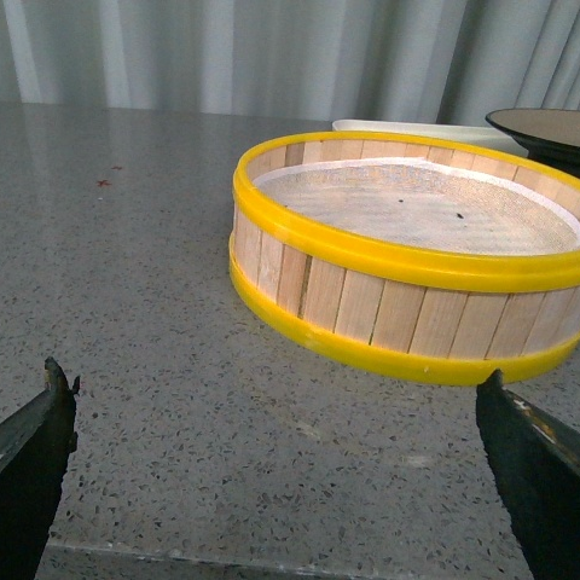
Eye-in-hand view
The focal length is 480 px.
The yellow-rimmed wooden steamer basket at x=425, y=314 sits 133 millimeters from the gripper's fingertips.
